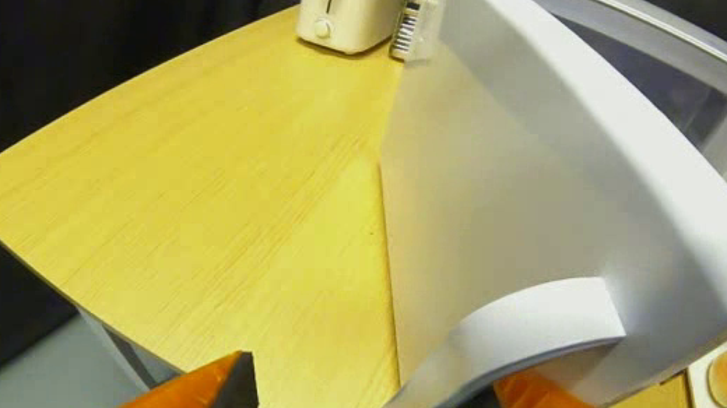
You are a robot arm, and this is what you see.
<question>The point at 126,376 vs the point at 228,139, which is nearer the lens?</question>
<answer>The closer one is the point at 228,139.</answer>
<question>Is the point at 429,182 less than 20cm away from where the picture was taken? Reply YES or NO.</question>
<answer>NO</answer>
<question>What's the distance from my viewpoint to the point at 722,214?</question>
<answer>It's roughly 8.0cm from the lens.</answer>
